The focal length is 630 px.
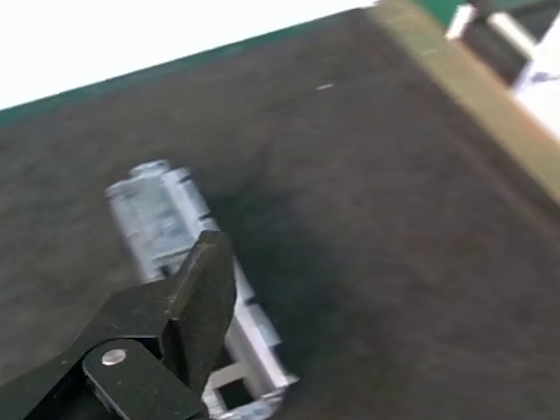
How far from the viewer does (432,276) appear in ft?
1.101

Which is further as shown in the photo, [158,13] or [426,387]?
[158,13]

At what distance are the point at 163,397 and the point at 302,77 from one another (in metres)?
0.332

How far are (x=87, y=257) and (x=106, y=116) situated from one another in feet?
0.293

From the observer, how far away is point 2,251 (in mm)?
299

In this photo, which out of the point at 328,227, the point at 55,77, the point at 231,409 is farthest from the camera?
the point at 55,77

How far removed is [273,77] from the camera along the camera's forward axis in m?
0.404

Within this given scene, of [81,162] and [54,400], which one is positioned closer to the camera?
[54,400]

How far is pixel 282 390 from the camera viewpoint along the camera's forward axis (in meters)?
0.266

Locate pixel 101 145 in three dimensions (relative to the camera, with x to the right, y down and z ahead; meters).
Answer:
(-0.089, -0.033, 0.345)

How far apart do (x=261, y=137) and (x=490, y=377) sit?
184 millimetres

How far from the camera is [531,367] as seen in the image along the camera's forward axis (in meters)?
0.311

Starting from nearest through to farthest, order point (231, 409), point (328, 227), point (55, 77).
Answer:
1. point (231, 409)
2. point (328, 227)
3. point (55, 77)

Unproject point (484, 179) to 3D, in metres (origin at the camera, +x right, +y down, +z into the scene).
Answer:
(0.130, -0.019, 0.385)

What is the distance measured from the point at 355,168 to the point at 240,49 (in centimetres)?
11.1

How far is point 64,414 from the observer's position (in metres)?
0.107

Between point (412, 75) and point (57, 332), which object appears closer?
point (57, 332)

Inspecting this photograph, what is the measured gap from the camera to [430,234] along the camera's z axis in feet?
1.158

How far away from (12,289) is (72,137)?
0.090 meters

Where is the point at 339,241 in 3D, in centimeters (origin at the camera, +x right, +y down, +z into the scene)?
(3.3, 1.7, 33.9)

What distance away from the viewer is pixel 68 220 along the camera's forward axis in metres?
0.315

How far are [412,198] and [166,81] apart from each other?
159 mm

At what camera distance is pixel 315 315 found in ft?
1.017
